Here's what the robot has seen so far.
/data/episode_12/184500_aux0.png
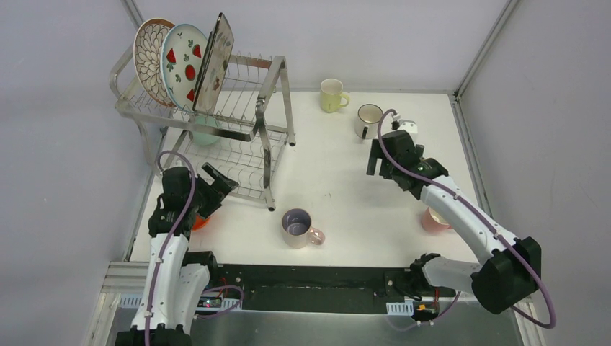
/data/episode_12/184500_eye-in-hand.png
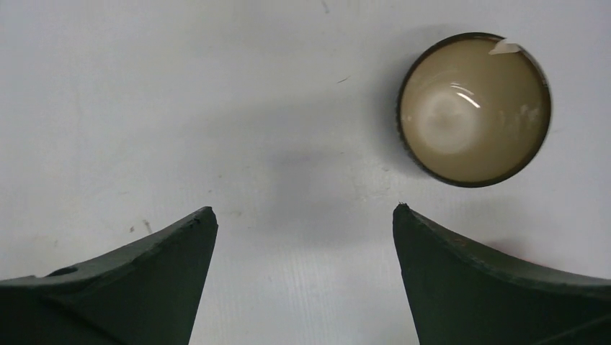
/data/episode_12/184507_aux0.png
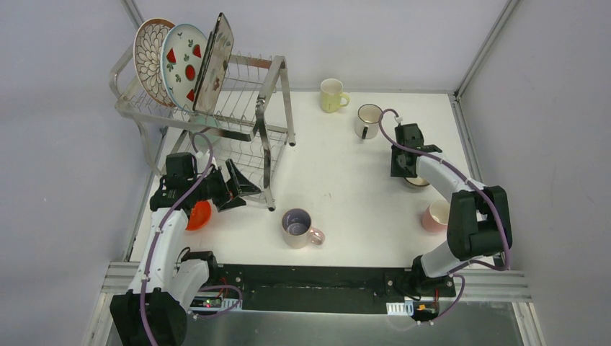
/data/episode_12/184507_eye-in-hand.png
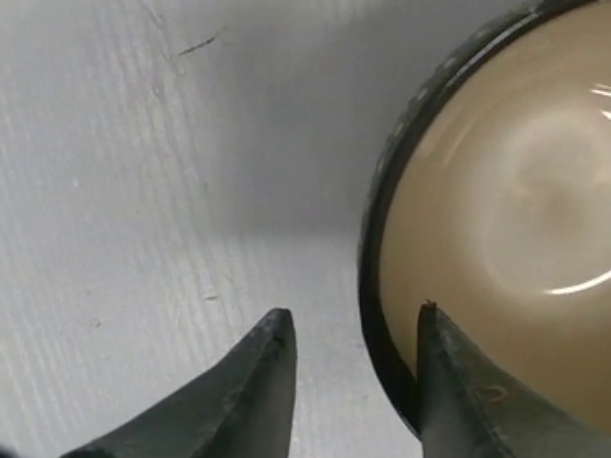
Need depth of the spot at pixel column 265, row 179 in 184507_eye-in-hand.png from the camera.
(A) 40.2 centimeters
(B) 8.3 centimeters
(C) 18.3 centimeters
C
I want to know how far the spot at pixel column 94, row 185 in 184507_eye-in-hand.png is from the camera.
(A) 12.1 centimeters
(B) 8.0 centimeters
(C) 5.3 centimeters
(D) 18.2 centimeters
D
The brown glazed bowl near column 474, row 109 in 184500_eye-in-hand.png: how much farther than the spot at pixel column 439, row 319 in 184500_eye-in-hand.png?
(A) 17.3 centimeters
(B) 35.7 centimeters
A
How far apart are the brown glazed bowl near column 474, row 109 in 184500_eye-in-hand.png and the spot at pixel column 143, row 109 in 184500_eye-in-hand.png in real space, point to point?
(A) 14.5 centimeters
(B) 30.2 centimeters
B
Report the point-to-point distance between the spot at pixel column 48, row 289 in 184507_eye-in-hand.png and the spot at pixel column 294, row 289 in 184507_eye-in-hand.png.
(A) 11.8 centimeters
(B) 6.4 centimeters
B
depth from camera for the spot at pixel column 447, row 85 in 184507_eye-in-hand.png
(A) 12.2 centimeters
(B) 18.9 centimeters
A
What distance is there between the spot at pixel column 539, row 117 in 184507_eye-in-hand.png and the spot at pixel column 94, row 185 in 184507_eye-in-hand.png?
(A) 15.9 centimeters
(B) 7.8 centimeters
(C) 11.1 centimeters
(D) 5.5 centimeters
C
